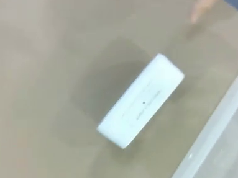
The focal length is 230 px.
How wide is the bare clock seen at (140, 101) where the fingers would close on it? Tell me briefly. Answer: I'd say 1.9 inches.
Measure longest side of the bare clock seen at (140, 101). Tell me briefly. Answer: It measures roughly 5.3 inches.
